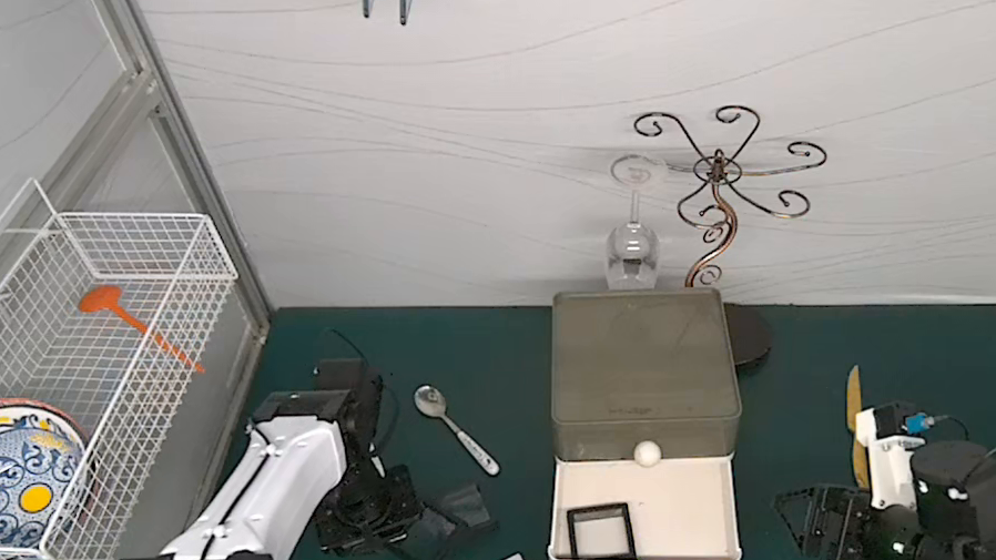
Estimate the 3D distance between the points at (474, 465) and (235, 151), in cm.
50.8
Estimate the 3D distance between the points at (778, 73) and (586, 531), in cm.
59.0
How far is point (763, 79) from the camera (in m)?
0.978
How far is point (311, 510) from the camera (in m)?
0.612
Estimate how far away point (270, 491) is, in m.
0.554
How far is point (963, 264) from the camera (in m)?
1.208
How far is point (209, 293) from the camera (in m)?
0.779
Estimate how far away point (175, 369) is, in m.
0.720
